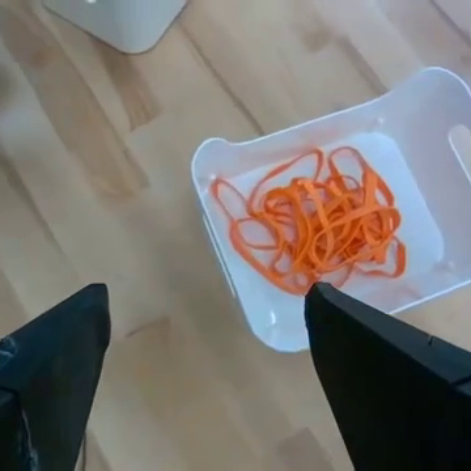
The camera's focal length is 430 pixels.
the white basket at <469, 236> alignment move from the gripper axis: 8 inches right / 2 inches down.
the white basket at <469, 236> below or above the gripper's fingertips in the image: Above.
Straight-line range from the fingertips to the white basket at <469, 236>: 11 inches.
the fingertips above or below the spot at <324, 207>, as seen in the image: Below.
